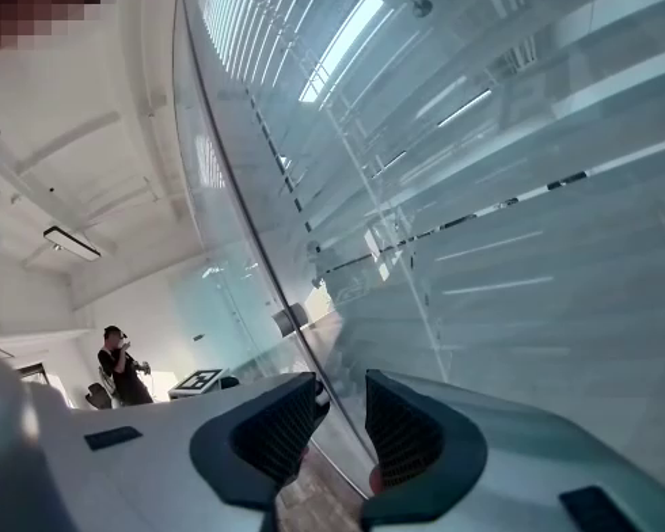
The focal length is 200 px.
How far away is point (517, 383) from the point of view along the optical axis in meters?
0.08

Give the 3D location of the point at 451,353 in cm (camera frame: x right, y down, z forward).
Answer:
(7.4, 5.5, 11.1)

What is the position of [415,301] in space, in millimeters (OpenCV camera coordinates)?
(53, 23, 123)

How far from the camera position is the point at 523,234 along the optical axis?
0.211 feet

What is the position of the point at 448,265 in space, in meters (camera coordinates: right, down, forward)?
(0.060, -0.001, 0.097)

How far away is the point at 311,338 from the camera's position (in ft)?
0.87

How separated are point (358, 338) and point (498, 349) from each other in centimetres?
12.5

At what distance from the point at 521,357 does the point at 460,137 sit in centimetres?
10.9

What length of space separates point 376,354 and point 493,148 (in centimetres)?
17.4

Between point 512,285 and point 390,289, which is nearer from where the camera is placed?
point 512,285

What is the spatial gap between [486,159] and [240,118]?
27.3 centimetres

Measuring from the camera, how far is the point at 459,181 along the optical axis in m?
0.08

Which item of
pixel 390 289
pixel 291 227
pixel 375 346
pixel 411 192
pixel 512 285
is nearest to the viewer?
pixel 512 285

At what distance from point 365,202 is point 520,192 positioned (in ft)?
0.28

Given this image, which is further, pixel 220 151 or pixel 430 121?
pixel 220 151

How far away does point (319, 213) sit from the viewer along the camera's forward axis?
17.1 centimetres

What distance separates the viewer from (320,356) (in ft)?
0.88

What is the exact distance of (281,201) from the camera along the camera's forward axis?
213mm

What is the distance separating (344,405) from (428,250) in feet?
0.83

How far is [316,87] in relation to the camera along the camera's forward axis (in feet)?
0.39

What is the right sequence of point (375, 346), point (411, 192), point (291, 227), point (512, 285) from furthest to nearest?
point (291, 227), point (375, 346), point (411, 192), point (512, 285)

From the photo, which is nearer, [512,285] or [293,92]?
[512,285]

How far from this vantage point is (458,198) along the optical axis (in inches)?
3.24
